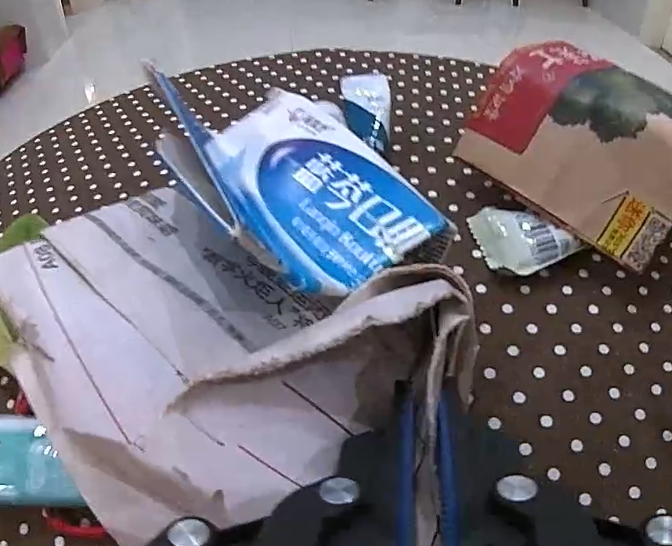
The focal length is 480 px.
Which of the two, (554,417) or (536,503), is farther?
(554,417)

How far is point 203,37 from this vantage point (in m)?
2.345

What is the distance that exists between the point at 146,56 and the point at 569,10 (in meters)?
2.593

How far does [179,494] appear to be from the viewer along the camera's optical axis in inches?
4.00

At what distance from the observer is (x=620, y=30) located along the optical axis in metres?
2.350

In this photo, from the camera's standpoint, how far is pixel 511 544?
6.4 cm

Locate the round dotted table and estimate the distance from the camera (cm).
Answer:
(652,377), 14.4 cm

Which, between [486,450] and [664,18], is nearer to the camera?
[486,450]

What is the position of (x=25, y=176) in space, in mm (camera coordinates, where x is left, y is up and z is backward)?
(199, 59, -254)

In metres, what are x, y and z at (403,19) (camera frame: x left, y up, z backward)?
(-0.317, 1.353, -2.315)

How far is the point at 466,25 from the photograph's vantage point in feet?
7.407

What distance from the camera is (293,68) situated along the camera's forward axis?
11.61 inches

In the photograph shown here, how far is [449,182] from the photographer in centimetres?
21.5

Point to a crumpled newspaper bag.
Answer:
(166, 346)

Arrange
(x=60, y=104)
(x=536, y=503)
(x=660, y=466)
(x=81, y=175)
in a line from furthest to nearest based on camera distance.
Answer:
(x=60, y=104), (x=81, y=175), (x=660, y=466), (x=536, y=503)

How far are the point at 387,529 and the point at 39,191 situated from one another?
0.264 metres

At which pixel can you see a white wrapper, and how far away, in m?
(522, 240), 0.172 m

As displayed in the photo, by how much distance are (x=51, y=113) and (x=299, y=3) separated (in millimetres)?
1567

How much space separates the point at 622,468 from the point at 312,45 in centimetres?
230.7

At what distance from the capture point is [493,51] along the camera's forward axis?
2.019m
